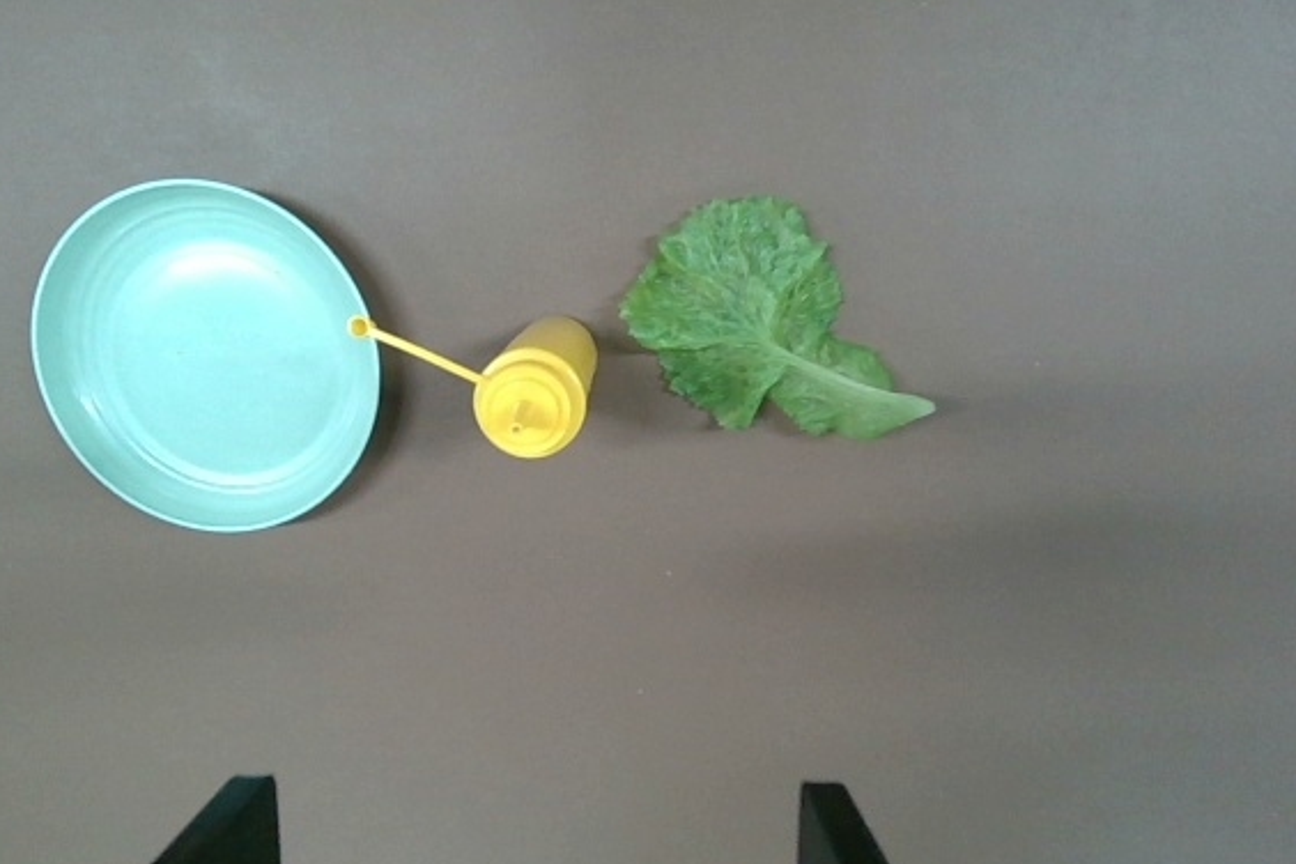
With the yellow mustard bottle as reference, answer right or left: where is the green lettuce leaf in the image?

right

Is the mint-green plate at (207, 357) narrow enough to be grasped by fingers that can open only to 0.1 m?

no

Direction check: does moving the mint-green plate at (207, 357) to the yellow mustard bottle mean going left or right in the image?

right

